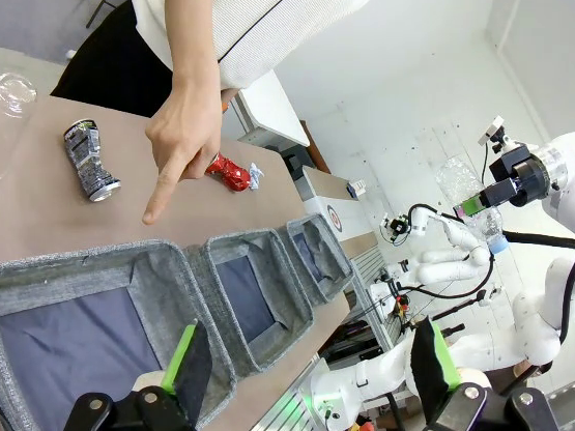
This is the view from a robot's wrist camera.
[request] Is the point at (467, 277) at a shallower depth than the point at (421, 52)?
[1] No
[2] Yes
[reply] [2]
[request] The point at (467, 112) is how far from the camera?
[1] 95 cm
[2] 334 cm
[3] 178 cm
[reply] [2]
[request] Please give distance of the point at (45, 162) from the point at (298, 97).
[1] 184 cm
[2] 306 cm
[reply] [2]
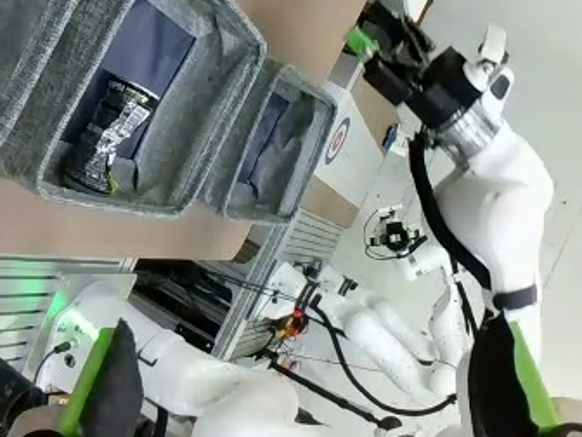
[request] Is the point at (326, 120) at a shallower depth than the point at (394, 333)?
[1] No
[2] Yes
[reply] [2]
[request] The point at (224, 370) is how far from the camera?
[1] 94 cm
[2] 190 cm
[reply] [1]
[request] Please give distance of the point at (111, 293) from the point at (326, 120).
[1] 23 cm
[2] 46 cm
[reply] [2]
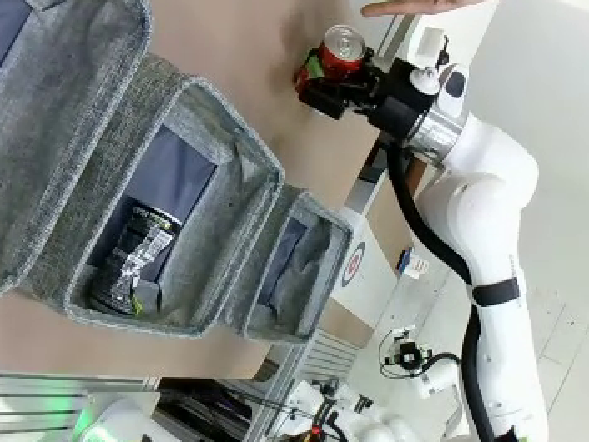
[request] Is the point at (289, 129) at a shallower depth than the point at (509, 234)?
[1] Yes
[2] No
[reply] [2]
[request] The point at (217, 5) is how far from the camera?
[1] 109 cm
[2] 58 cm
[3] 205 cm
[reply] [2]
[request] Please give distance of the point at (509, 234) from the point at (412, 382).
[1] 78 cm
[2] 132 cm
[reply] [2]
